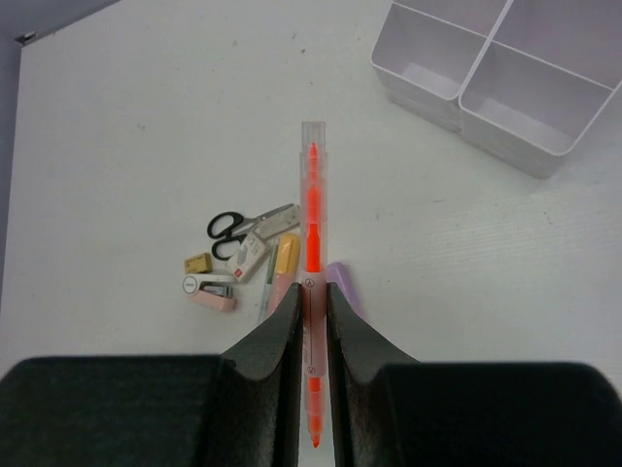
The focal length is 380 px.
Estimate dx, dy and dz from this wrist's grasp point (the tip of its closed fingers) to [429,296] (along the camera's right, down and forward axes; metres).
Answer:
(0.108, 0.037, 0.219)

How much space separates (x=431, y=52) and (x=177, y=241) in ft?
1.211

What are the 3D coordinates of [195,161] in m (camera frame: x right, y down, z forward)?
(-0.163, -0.102, 0.505)

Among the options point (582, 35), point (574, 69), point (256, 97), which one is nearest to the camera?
point (582, 35)

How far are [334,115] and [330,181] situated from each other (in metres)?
0.078

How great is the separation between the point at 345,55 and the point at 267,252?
0.245m

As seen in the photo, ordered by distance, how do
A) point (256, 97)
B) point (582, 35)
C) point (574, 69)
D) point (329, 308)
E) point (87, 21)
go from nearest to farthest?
point (329, 308) → point (582, 35) → point (574, 69) → point (256, 97) → point (87, 21)

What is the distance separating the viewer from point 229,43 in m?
0.515

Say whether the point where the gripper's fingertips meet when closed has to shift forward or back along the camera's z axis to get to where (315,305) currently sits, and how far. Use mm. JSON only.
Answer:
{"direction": "back", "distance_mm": 30}

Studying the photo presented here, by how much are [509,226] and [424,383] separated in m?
0.360

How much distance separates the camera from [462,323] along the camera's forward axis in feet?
1.161

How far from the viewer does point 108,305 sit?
0.527 metres

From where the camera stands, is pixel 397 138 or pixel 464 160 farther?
pixel 397 138

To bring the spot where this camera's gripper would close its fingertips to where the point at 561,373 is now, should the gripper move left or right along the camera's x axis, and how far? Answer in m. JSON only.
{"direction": "right", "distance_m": 0.023}

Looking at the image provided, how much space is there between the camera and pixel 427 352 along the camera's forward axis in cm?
36.1

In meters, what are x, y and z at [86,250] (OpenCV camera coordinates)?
(-0.343, 0.016, 0.560)

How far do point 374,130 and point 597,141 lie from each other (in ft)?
0.673

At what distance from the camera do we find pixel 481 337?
346 millimetres

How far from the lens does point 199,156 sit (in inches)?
19.86

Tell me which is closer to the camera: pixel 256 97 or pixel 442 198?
pixel 442 198

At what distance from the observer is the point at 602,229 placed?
32.3 centimetres

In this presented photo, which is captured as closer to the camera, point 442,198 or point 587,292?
point 587,292

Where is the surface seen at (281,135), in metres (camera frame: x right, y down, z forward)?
(-0.045, -0.125, 0.460)

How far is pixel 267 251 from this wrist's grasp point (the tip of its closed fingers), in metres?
0.287

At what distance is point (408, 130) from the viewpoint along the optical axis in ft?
1.316

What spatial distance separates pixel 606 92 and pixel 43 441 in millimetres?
340

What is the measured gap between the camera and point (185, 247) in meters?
0.490
